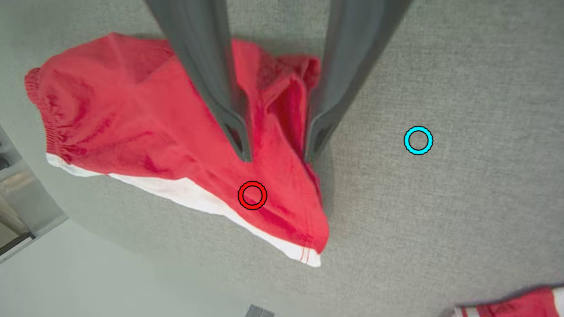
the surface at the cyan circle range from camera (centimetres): 13.6
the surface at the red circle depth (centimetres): 17.2
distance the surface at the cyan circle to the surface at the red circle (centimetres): 12.0
